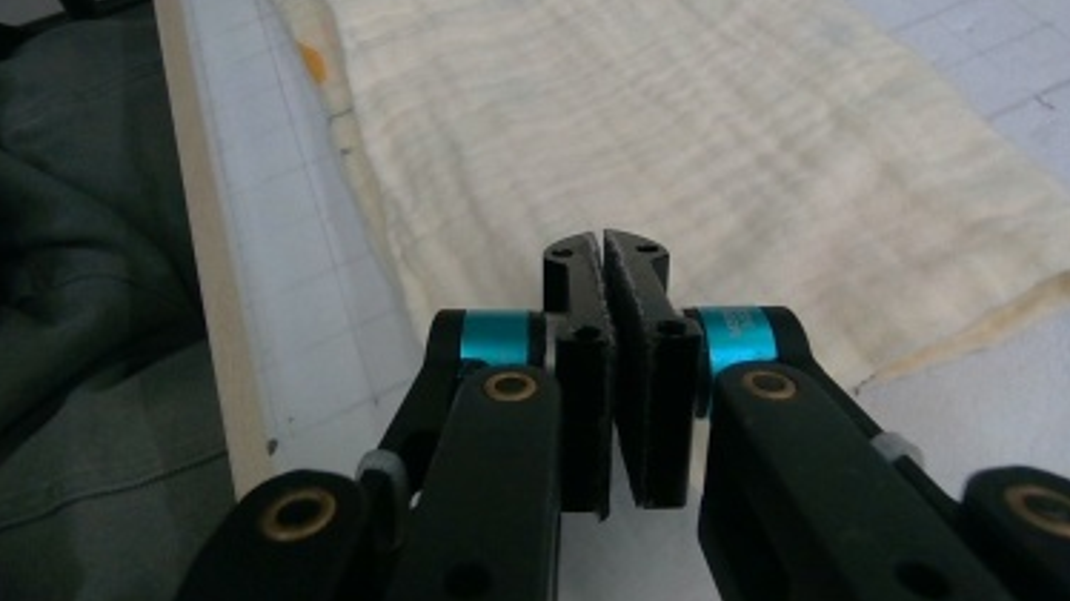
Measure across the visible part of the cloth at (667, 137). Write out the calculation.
Physical size ≈ 19.4 cm
Edges: (353, 96), (1065, 191)
Size in the image = sqrt((1065 - 353)^2 + (191 - 96)^2) = 718 px
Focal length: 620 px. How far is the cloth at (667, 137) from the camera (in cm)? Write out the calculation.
Depth = focal length * physical size / size in the image = 620 * 19.4 / 718 = 16.8 cm
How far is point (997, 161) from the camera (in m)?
0.156
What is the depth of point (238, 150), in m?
0.189
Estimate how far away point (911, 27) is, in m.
0.183
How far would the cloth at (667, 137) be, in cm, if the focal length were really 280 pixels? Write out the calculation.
Depth = focal length * physical size / size in the image = 280 * 19.4 / 718 = 7.6 cm
